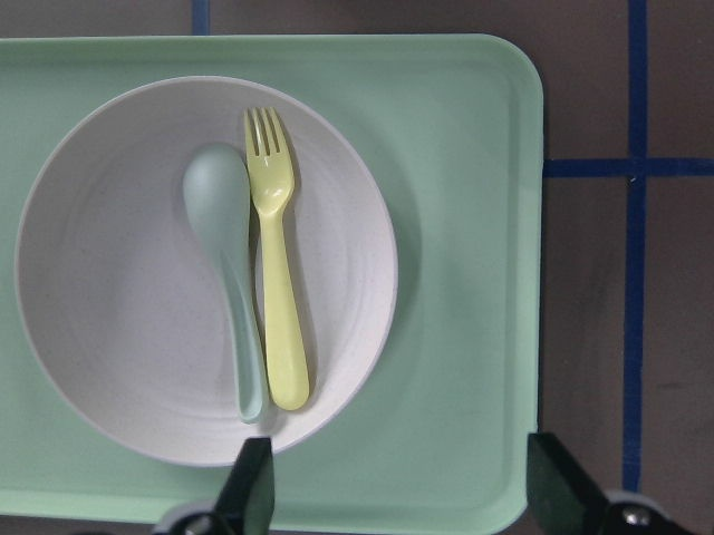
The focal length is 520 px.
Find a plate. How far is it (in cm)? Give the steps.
Position in the image: (125, 322)
Edges: (22, 315), (390, 223)
Size in pixels = √((390 − 22)² + (315 − 223)²) = 379 px
Real size ≈ 19.6 cm
Distance = focal length × real size ÷ size in pixels = 520 × 19.6 ÷ 379 = 26.9 cm
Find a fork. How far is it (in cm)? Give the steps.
Position in the image: (269, 161)
Edges: (264, 108), (292, 409)
Size in pixels = √((292 − 264)² + (409 − 108)²) = 302 px
Real size ≈ 16.0 cm
Distance = focal length × real size ÷ size in pixels = 520 × 16.0 ÷ 302 = 27.5 cm
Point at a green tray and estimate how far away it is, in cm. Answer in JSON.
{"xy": [440, 112], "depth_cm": 28.3}
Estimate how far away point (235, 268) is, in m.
0.28
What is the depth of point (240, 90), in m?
0.27
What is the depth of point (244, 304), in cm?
28.1
